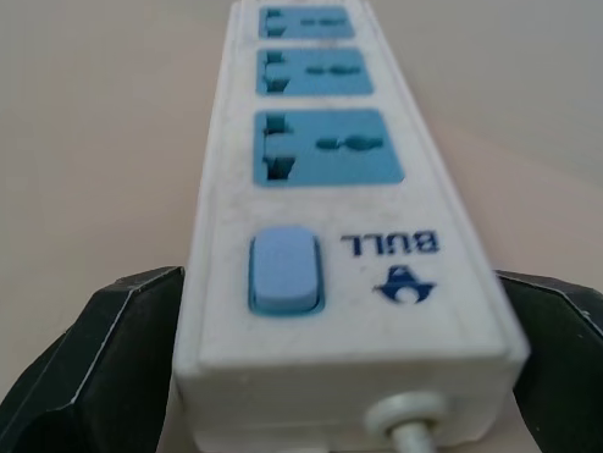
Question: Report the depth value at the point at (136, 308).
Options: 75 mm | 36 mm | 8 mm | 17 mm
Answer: 75 mm

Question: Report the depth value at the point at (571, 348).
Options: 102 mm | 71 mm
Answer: 71 mm

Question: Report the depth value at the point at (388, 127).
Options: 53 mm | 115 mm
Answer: 115 mm

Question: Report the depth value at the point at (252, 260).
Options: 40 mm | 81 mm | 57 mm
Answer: 81 mm

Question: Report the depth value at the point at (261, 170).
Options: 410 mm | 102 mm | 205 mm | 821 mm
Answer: 102 mm

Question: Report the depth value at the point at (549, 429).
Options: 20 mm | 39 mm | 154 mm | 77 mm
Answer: 77 mm

